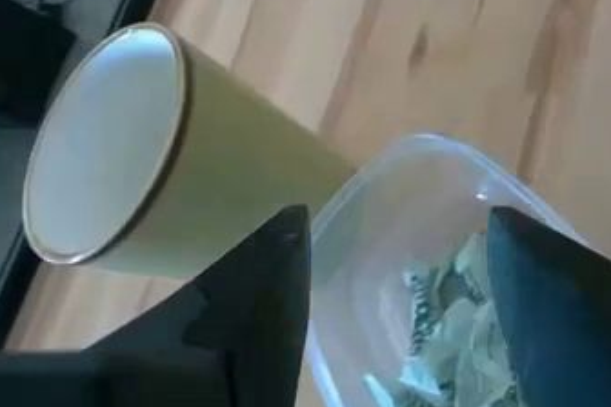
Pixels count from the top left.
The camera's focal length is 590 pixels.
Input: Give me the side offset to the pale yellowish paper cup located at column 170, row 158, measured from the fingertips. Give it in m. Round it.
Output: 0.07 to the left
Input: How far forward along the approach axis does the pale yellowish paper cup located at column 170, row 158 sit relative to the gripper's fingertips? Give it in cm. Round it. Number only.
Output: 8
